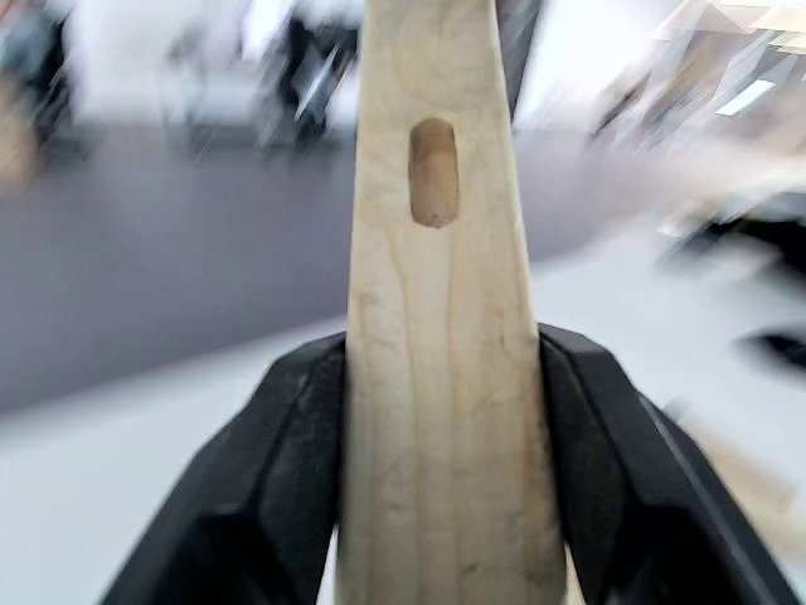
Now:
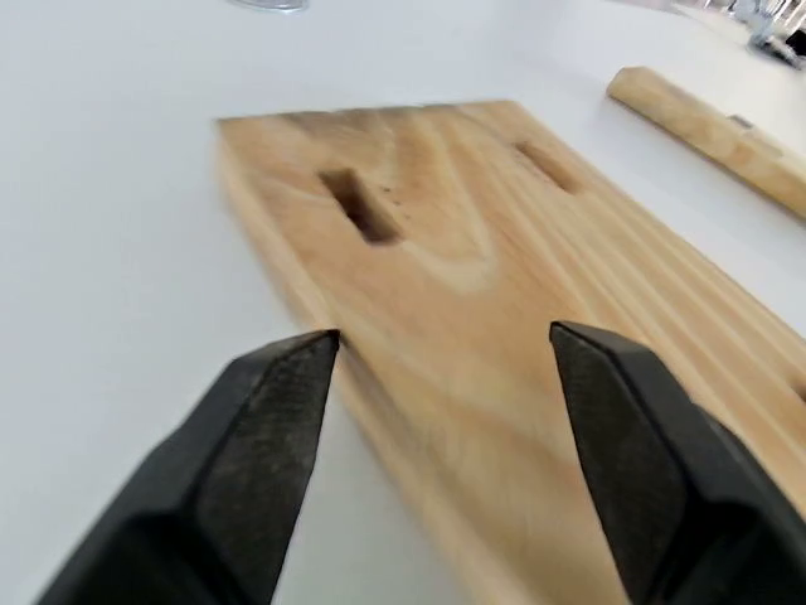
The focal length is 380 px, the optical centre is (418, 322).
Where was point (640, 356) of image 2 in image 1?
on the gripper
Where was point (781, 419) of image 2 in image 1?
out of view
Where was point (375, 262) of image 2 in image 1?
moved
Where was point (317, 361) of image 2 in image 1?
on the gripper
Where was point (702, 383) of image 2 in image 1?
out of view
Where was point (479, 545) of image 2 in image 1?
out of view
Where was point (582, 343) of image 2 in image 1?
on the gripper
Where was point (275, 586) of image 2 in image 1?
on the gripper
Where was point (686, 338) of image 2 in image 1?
out of view
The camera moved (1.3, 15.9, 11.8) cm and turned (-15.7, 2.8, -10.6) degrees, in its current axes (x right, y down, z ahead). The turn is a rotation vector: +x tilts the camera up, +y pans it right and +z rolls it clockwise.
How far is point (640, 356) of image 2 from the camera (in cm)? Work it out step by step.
Match in image 1: it moves with the camera, so can't triangulate
Estimated depth ≈ 6.9 cm
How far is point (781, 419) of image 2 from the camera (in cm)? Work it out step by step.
Match in image 1: out of view, so can't triangulate
Estimated depth ≈ 12.8 cm
